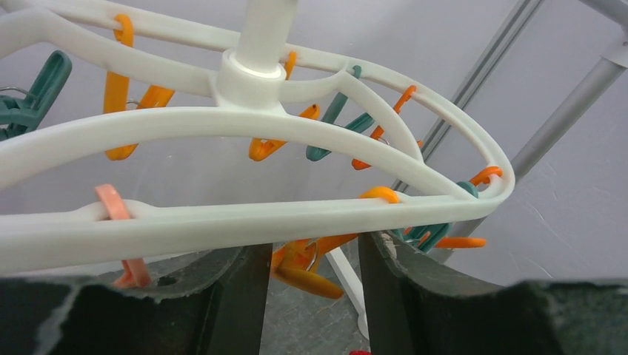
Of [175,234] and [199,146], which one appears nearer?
[175,234]

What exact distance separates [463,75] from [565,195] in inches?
12.00

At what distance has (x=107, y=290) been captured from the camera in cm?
3.8

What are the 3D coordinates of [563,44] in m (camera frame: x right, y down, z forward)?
(0.434, -0.239, 0.563)

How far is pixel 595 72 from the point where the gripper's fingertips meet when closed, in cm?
29.3

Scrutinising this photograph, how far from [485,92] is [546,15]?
163mm

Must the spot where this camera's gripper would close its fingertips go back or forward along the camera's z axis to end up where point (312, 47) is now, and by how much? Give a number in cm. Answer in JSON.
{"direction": "forward", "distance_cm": 29.4}

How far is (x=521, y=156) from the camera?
33.5cm

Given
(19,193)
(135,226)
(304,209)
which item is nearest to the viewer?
(135,226)

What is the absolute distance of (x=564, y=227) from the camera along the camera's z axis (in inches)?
23.23

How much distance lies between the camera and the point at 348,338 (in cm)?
55.1

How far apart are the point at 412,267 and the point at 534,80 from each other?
2.237 ft

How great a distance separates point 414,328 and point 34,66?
39.6cm

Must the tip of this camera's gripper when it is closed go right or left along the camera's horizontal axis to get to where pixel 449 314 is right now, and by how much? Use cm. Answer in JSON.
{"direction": "right", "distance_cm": 2.1}

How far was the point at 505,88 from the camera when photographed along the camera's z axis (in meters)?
0.646

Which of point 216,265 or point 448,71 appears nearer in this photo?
point 216,265

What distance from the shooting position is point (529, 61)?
60.8 centimetres

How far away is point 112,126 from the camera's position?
89 millimetres

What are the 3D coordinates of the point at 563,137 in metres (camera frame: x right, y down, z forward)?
(0.446, -0.074, 0.579)

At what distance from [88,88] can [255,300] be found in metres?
0.348

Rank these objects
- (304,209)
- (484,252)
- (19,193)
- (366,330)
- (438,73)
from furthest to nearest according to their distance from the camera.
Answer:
(484,252) → (438,73) → (366,330) → (19,193) → (304,209)

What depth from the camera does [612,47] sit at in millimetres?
265

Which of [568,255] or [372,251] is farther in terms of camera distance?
[568,255]

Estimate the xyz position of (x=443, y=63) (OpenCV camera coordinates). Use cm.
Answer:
(23.8, -22.0, 61.3)

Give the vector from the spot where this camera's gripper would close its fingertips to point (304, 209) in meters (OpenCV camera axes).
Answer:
(-0.003, -0.009, -0.051)

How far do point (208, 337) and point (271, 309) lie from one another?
51.9 cm

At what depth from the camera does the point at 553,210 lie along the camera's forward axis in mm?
600
